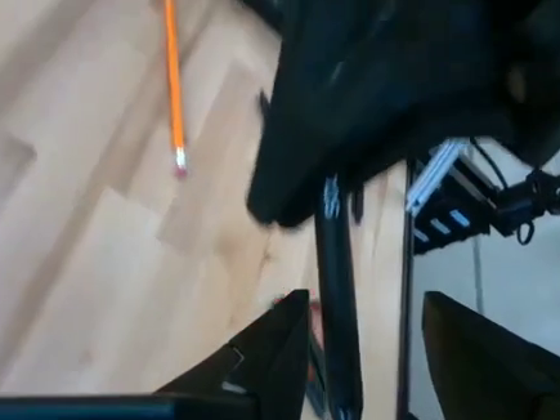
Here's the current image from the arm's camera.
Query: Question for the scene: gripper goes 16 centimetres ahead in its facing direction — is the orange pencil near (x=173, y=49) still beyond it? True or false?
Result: True.
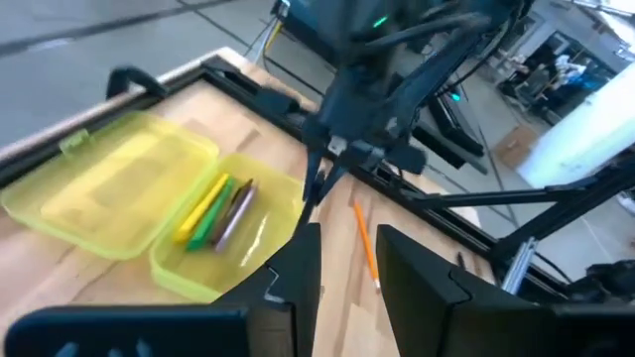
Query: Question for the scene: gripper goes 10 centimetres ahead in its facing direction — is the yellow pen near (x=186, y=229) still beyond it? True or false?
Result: True.
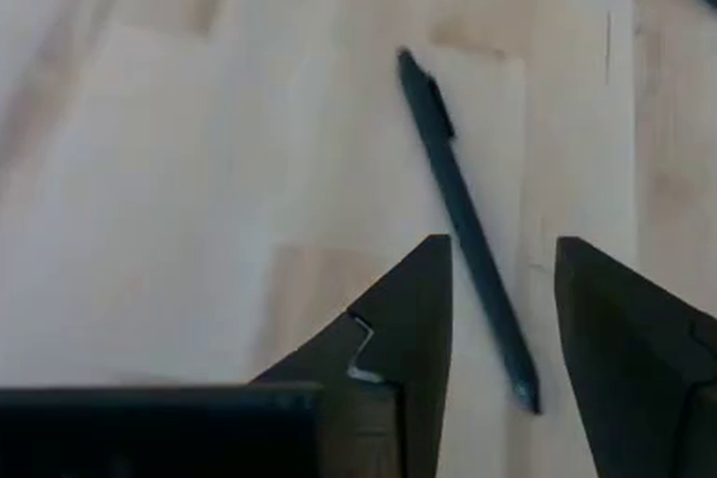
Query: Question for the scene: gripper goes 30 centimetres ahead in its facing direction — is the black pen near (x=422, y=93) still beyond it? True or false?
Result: False.
